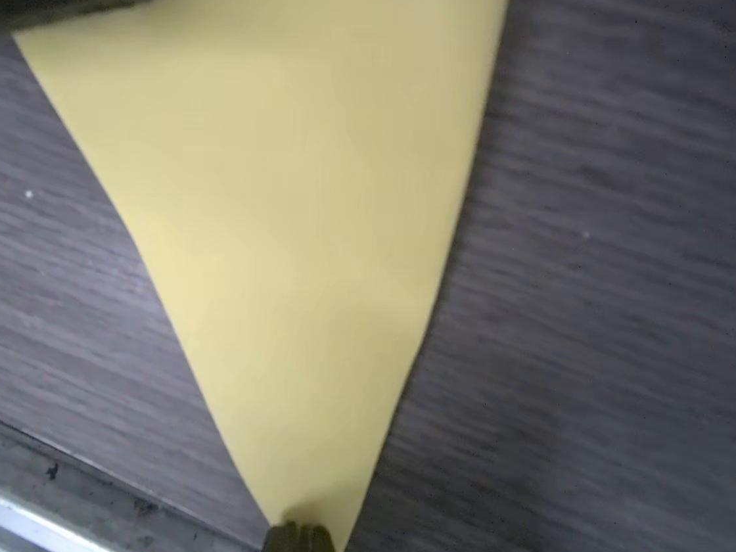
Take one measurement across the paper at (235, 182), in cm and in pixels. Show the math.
Actual span ≈ 7.2 cm
Opposite edges: (81, 149), (454, 230)
Span in the image = sqrt((454 - 81)^2 + (230 - 149)^2) = 382 px
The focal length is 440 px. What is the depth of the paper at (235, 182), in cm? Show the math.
Depth = focal length * actual span / span in the image = 440 * 7.2 / 382 = 8.3 cm
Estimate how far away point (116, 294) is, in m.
0.10
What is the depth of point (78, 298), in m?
0.10
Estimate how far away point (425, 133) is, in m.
0.07
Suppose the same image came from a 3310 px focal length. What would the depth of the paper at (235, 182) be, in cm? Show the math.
Depth = focal length * actual span / span in the image = 3310 * 7.2 / 382 = 62.4 cm
